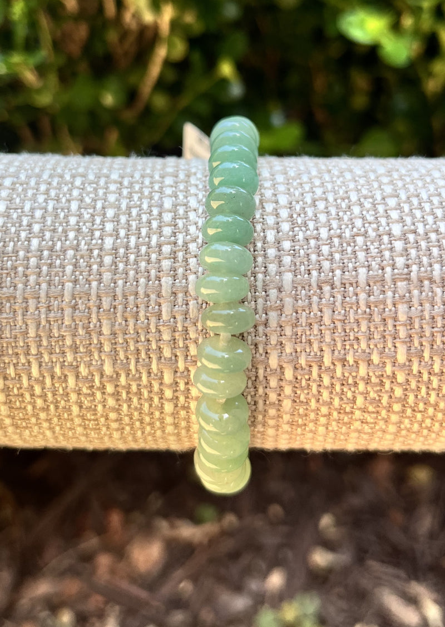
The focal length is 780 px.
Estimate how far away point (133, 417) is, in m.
0.13
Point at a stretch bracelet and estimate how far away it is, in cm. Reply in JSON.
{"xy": [225, 307], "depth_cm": 11.7}
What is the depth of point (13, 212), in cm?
12.5
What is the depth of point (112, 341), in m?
0.12
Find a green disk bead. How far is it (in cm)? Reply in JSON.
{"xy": [222, 476], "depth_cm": 12.3}
